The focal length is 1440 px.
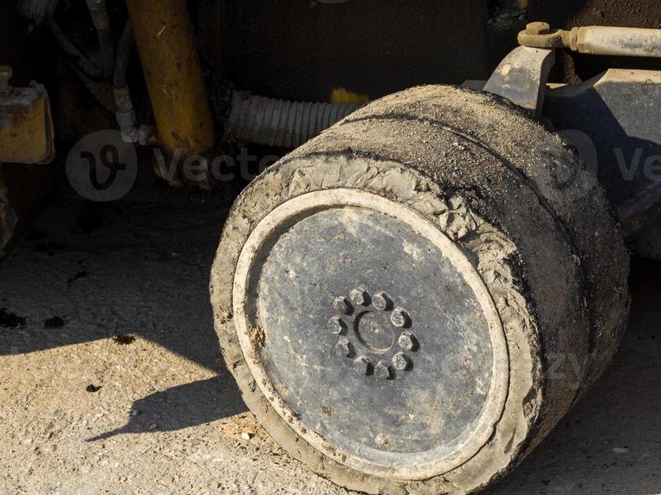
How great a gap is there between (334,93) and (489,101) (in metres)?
0.77

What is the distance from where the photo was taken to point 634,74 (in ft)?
11.8

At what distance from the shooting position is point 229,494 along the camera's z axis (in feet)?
11.6

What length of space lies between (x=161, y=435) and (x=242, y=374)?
38 centimetres

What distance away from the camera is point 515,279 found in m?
3.10

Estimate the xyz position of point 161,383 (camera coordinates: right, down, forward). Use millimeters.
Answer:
(-467, 377, 4017)

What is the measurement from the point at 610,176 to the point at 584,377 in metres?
0.61

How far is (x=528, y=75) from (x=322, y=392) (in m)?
0.95

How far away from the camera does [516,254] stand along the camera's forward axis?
311 cm

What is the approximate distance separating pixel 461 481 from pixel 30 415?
1248 mm

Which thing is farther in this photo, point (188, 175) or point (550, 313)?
point (188, 175)

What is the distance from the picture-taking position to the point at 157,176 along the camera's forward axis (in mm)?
4545

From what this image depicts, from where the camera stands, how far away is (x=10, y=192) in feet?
13.2

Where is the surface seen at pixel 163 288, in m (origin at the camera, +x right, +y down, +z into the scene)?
(-0.52, 0.13, 4.48)

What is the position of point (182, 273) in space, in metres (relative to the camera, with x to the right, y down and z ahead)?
(-0.47, 0.08, 4.56)

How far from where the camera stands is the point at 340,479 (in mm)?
3493

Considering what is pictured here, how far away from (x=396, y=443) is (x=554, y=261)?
595 mm

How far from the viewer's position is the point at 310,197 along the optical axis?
10.7ft

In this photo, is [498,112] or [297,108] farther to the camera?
[297,108]

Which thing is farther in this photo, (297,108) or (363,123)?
(297,108)

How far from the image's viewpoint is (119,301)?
14.5 ft
